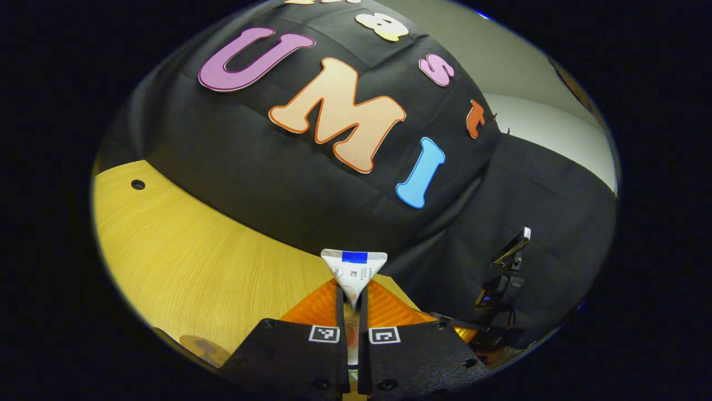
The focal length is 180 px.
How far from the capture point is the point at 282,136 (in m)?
0.403

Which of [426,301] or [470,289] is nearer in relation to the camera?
[470,289]

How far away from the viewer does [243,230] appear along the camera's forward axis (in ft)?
1.377

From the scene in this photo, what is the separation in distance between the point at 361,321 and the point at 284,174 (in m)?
0.448

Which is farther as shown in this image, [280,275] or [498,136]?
[498,136]

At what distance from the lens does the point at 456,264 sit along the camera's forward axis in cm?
71.8

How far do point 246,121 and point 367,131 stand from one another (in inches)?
13.63

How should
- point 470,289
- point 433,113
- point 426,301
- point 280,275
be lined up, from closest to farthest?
point 280,275
point 433,113
point 470,289
point 426,301

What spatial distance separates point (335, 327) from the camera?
6.3 cm

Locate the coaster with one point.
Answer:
(203,348)

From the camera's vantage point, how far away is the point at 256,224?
18.14 inches

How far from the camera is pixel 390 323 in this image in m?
0.071

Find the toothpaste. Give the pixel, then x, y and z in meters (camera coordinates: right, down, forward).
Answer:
(354, 267), at (-0.002, 0.050, 0.119)

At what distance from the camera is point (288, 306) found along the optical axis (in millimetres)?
284

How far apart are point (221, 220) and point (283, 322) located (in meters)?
0.462

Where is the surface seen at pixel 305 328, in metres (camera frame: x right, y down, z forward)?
(-0.023, 0.064, 0.060)

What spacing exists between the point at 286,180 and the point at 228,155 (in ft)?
0.612

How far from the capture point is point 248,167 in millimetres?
397

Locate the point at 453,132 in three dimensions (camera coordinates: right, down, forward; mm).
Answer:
(399, -344, 608)
